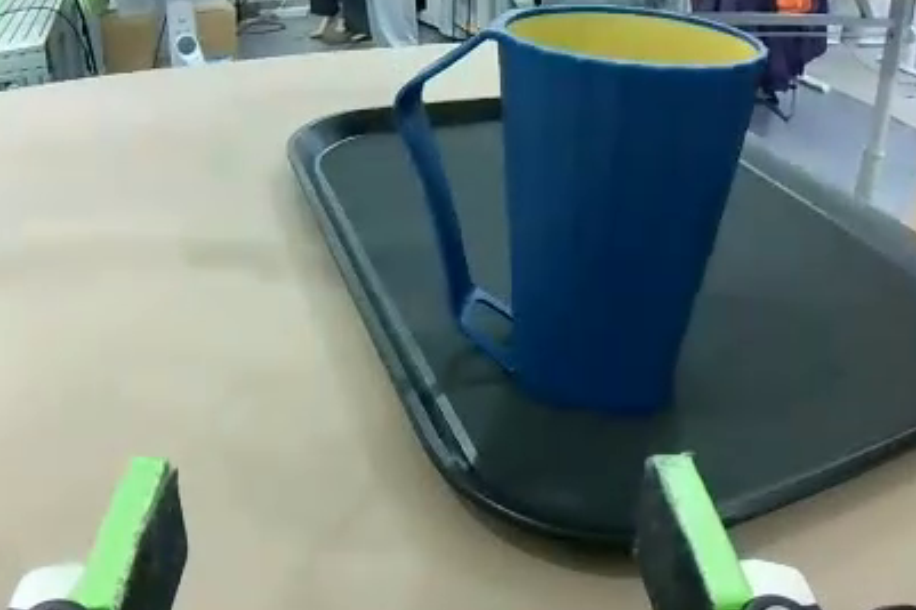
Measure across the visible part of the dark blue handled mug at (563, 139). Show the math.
Real size ≈ 12.4 cm
Edges: (501, 367), (600, 8)
Size in the image = √((600 - 501)² + (367 - 8)²) = 372 px
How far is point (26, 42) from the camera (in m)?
1.37
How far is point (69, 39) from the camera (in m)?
1.66
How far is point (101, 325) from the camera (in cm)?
30.9
